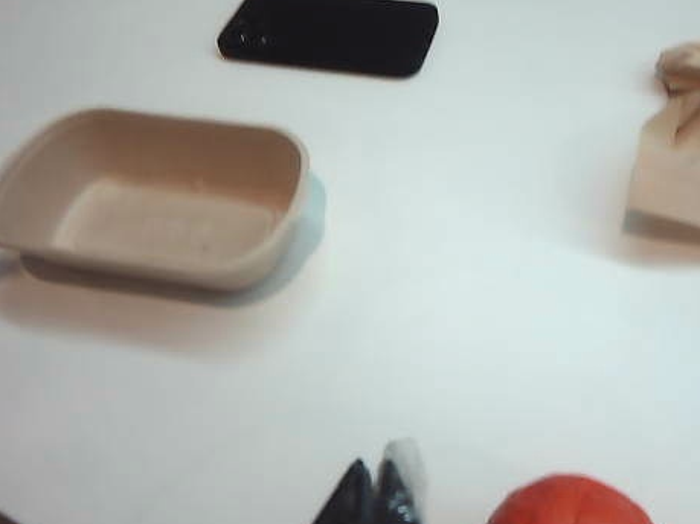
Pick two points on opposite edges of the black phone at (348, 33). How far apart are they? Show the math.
Real size ≈ 16.7 cm
Endpoints: (227, 23), (431, 41)
Size in pixels = √((431 − 227)² + (41 − 23)²) = 205 px
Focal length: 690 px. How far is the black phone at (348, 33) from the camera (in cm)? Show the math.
Distance from the camera = focal length × real size / size in pixels = 690 × 16.7 / 205 = 56.2 cm
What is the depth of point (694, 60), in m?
0.481
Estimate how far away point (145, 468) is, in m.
0.348
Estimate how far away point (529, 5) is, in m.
0.562
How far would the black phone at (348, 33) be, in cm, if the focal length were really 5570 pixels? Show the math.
Distance from the camera = focal length × real size / size in pixels = 5570 × 16.7 / 205 = 453.8 cm
